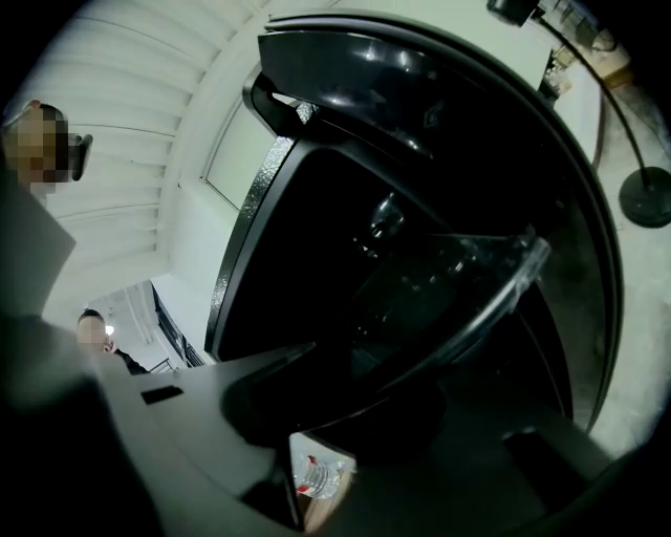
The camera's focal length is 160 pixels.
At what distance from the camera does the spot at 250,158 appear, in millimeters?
990mm.
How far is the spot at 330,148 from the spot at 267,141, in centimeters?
124.4cm.
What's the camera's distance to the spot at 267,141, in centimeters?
91.1cm.
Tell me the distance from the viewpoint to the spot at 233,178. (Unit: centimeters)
108.4cm.
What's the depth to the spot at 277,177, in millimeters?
104mm.
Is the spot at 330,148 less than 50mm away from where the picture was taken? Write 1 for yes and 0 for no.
0
